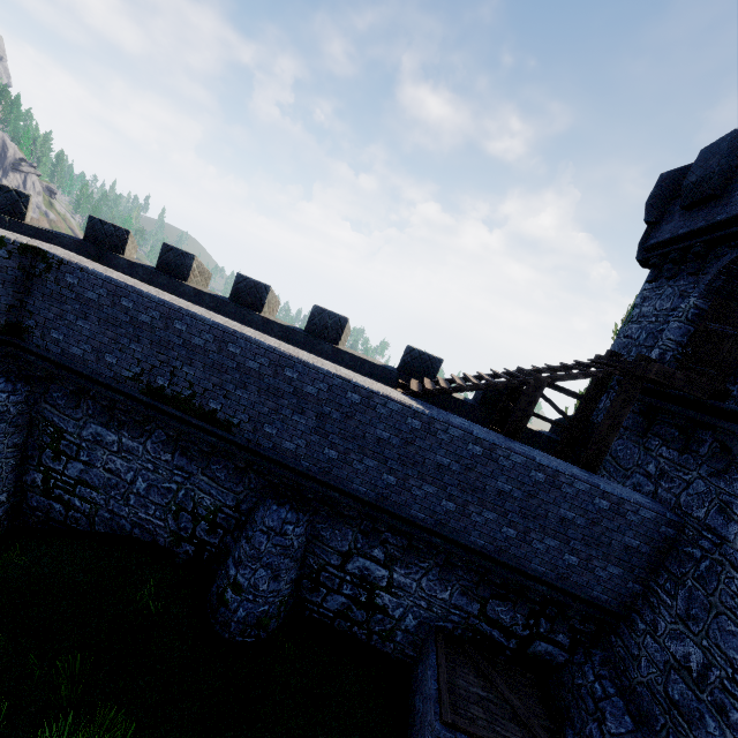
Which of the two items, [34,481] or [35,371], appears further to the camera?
[34,481]

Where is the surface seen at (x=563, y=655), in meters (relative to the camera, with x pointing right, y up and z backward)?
(4.90, -7.22, -9.30)

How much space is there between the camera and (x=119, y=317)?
9.18m

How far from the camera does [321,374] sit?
870cm

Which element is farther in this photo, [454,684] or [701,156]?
[701,156]

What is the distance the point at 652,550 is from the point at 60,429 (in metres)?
15.3

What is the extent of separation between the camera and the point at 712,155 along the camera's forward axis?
10891 millimetres

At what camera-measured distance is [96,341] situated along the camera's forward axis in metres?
9.34

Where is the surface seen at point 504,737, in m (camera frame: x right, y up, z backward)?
(2.77, -7.54, -7.55)

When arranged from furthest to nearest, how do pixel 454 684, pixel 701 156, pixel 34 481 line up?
pixel 701 156 > pixel 34 481 > pixel 454 684

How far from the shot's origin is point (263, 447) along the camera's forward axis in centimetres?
910

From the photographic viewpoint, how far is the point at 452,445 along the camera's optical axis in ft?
28.0

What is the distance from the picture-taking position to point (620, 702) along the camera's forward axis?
757cm

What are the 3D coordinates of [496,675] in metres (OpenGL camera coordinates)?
(3.06, -7.35, -8.86)

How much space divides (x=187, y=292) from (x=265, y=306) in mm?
2784

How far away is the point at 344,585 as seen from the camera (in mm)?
9828

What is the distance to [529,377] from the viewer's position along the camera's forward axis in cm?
916

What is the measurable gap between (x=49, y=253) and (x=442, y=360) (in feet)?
37.1

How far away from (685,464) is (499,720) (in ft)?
23.2

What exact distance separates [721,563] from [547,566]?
3.13 metres

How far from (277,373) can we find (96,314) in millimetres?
4888

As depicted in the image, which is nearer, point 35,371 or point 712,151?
point 35,371

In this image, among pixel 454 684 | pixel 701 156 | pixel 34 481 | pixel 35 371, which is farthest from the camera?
pixel 701 156
